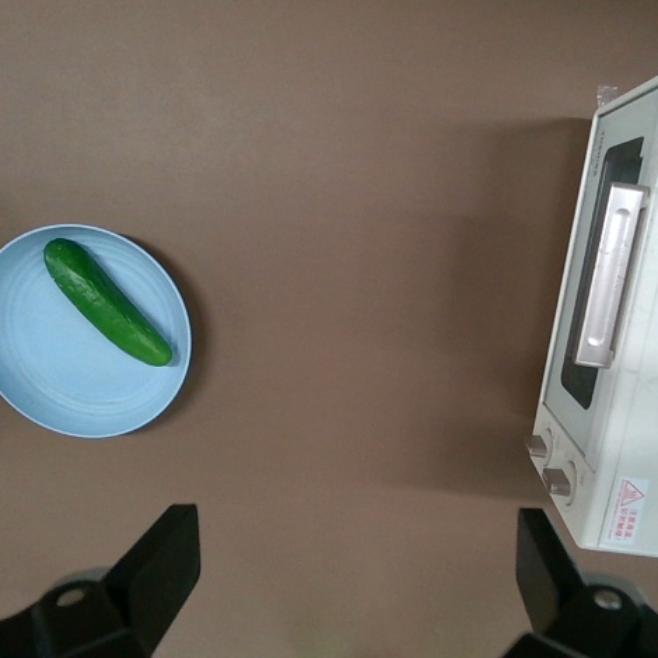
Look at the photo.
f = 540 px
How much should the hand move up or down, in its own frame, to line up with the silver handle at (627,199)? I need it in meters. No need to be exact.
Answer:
It's 0.11 m up in the gripper's frame.
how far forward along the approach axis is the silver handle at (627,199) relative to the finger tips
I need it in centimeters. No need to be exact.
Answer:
Around 24 cm to go.
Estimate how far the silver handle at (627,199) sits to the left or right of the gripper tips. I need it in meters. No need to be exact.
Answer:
0.17 m right.
